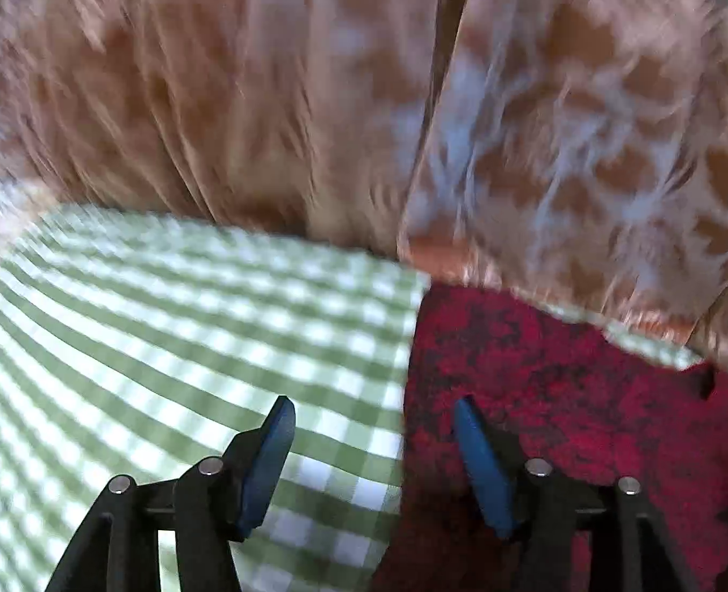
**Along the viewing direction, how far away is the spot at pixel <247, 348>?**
18.7 centimetres

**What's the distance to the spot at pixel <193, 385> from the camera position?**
16.4 centimetres

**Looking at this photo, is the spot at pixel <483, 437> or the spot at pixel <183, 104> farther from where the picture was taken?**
The spot at pixel <183, 104>

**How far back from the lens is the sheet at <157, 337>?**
18.6 centimetres

